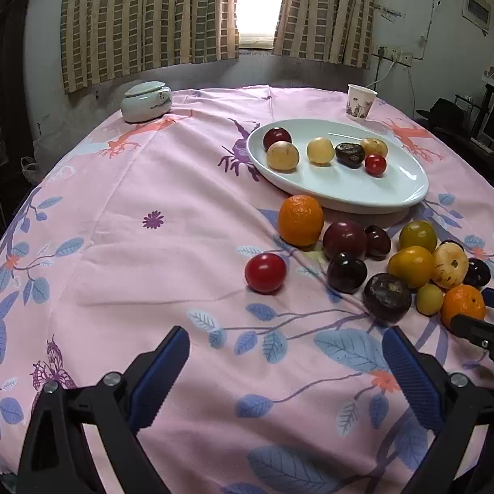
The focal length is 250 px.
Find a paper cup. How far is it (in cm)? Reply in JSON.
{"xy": [360, 98], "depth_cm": 46.9}
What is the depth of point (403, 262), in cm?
19.5
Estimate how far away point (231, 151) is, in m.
0.35
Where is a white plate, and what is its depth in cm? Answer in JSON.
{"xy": [340, 187], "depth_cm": 29.6}
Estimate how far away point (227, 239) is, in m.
0.23
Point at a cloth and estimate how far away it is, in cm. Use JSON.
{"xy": [285, 418], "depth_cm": 12.2}
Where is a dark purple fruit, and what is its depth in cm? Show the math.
Pixel: (346, 272)
Opposite edges: (337, 290), (354, 257)
Apparent span = sqrt((354 - 337)^2 + (290 - 257)^2) = 37 px
Actual span ≈ 2.9 cm
Depth = focal length * actual span / apparent span = 250 * 2.9 / 37 = 19.6 cm
